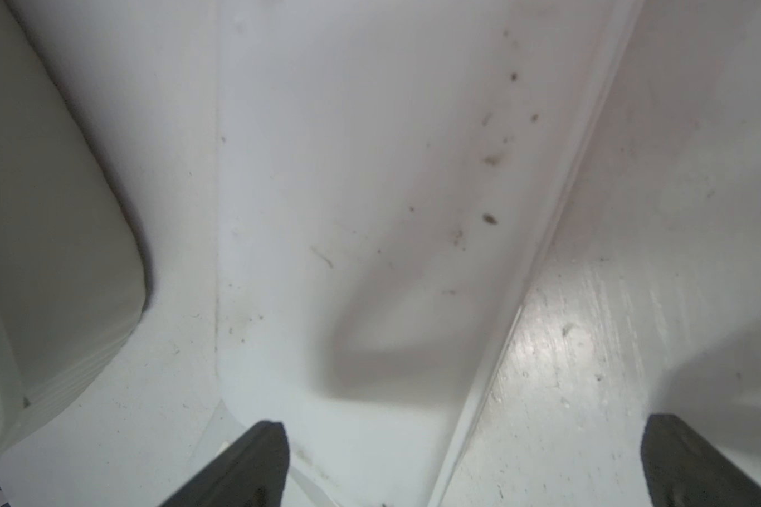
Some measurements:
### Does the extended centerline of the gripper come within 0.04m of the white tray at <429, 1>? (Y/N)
N

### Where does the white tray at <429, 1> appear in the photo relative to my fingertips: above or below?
above

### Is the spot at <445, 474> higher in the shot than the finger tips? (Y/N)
N

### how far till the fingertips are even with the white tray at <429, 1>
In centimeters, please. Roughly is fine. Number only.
2

